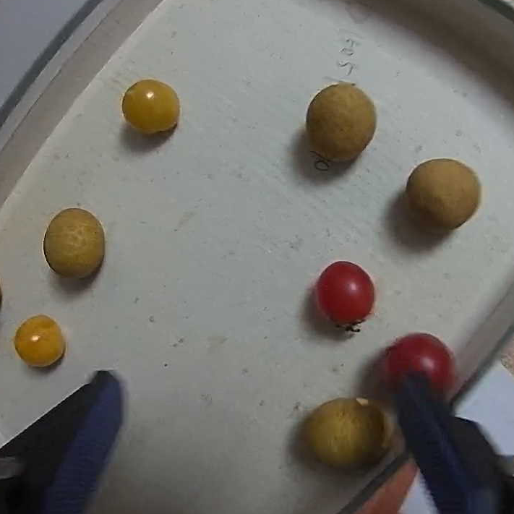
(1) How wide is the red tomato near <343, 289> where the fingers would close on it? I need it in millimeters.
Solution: 21
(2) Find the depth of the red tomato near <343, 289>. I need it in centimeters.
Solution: 14.0
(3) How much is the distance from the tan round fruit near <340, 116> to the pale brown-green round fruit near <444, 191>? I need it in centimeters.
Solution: 4.1
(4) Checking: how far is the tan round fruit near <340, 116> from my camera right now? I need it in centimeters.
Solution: 13.8
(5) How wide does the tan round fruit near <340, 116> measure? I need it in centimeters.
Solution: 2.4
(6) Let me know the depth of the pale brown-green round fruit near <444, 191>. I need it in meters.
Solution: 0.129
